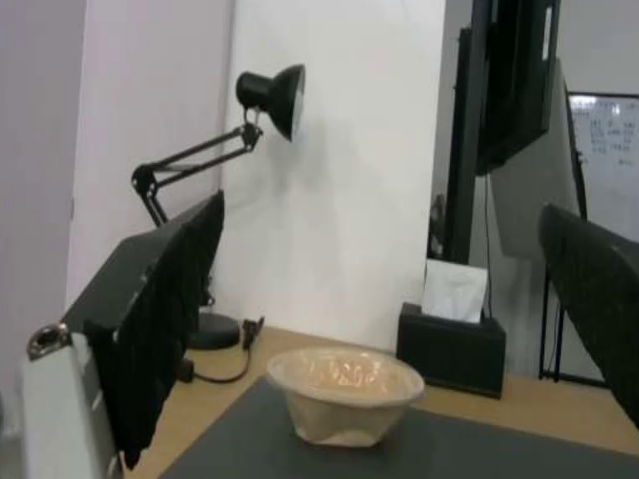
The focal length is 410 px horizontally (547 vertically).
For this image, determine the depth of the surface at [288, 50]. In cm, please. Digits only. 100.3
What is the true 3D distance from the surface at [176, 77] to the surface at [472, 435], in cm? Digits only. 89.8
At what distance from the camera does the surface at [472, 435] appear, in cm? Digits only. 59.8
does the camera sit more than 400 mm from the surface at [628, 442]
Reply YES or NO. YES
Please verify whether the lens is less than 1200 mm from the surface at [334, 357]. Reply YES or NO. YES
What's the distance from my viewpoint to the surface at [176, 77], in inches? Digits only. 40.9
